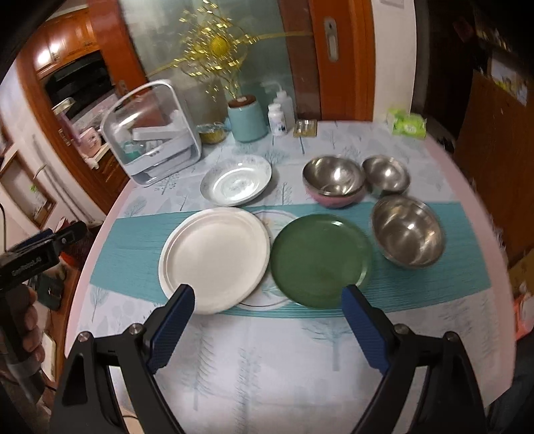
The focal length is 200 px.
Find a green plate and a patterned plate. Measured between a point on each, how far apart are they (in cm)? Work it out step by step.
Green plate: pixel (320, 260), depth ≈ 33.2 cm
Patterned plate: pixel (237, 180), depth ≈ 48.7 cm
Gap in the image plane ≈ 23.8 cm
Depth gap = 48.7 − 33.2 = 15.5 cm
Straight-line distance = √(gap in the image plane² + depth gap²) = √(23.8² + 15.5²) = 28.4 cm
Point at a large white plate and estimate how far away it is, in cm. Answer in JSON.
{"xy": [214, 257], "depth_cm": 37.8}
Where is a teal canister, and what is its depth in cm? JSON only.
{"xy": [247, 117], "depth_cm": 53.3}
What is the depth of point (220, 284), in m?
0.34
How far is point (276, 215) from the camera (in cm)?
41.1
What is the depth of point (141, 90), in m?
0.43
